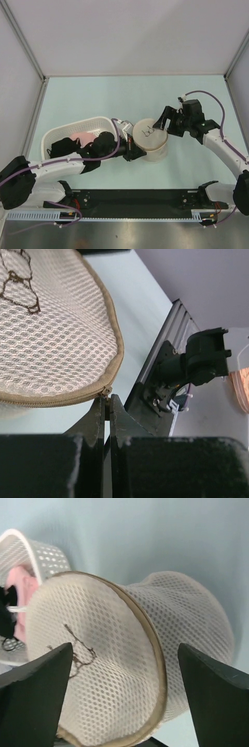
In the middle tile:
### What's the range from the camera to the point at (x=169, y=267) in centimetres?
About 60.8 centimetres

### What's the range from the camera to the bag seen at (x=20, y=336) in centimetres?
About 11.4 centimetres

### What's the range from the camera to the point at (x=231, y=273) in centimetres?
About 56.8 centimetres

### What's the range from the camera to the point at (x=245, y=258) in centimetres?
About 53.7 centimetres

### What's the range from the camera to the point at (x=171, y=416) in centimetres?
About 45.3 centimetres

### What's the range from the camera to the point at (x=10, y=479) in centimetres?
About 2.9 centimetres

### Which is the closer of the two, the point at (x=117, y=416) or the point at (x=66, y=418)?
The point at (x=117, y=416)

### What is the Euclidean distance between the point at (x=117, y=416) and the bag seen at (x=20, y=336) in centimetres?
About 7.3 centimetres

